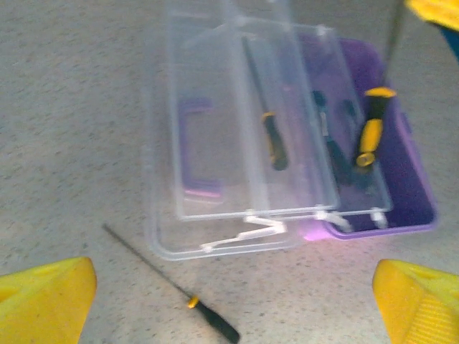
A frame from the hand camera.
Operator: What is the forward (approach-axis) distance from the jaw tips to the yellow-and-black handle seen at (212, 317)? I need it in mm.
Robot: 108 mm.
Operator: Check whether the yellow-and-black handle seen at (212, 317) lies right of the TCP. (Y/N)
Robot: N.
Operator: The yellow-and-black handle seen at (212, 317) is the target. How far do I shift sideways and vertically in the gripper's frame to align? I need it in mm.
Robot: Left: 20 mm, down: 176 mm.
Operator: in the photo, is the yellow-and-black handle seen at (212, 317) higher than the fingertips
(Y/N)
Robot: N.
